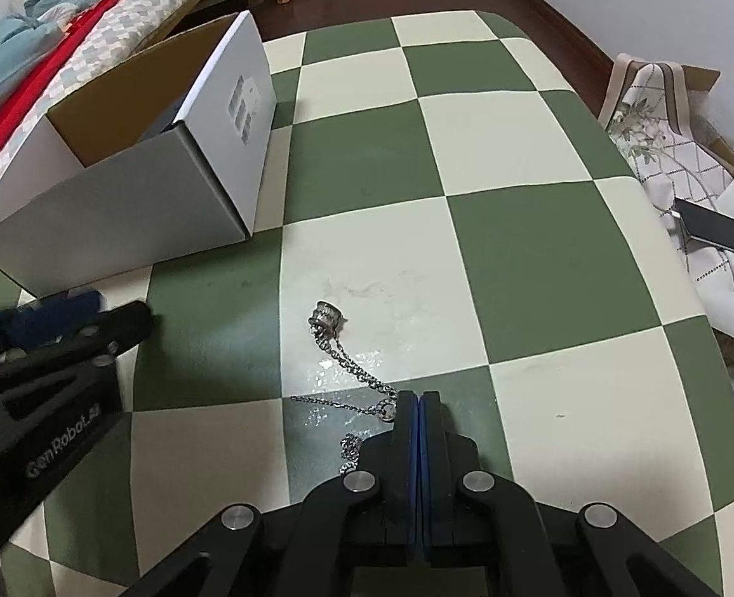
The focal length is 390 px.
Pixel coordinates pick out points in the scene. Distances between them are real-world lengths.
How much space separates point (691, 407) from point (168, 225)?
23.5 centimetres

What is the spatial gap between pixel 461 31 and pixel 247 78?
7.37 inches

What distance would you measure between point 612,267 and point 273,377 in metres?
0.146

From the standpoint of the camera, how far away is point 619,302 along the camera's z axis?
0.439ft

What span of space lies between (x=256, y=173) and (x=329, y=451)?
139mm

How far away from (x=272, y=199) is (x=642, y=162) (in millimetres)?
548

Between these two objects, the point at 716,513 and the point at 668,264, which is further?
the point at 668,264

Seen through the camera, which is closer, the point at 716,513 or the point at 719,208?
the point at 716,513

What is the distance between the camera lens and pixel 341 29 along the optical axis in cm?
28.6

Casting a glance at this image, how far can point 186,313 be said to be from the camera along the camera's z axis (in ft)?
0.551

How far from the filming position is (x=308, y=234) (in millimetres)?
176

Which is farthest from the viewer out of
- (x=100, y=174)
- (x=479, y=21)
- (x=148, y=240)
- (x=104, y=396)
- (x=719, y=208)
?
(x=719, y=208)

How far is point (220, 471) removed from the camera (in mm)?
131

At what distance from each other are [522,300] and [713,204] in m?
0.568

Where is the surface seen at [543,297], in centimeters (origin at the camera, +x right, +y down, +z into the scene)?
(6.8, 0.0, 14.1)

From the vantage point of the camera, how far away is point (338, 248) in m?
0.169

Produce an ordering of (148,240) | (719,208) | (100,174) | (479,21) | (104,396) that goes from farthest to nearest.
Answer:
(719,208) > (479,21) > (148,240) > (100,174) > (104,396)

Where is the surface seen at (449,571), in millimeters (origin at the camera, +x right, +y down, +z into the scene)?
(24, 89, 102)

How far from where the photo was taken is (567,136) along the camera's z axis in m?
0.181

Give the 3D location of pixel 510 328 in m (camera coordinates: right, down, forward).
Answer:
(0.053, 0.011, 0.138)

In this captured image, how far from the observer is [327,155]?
20.0cm

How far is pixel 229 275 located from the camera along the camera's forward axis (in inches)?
6.82
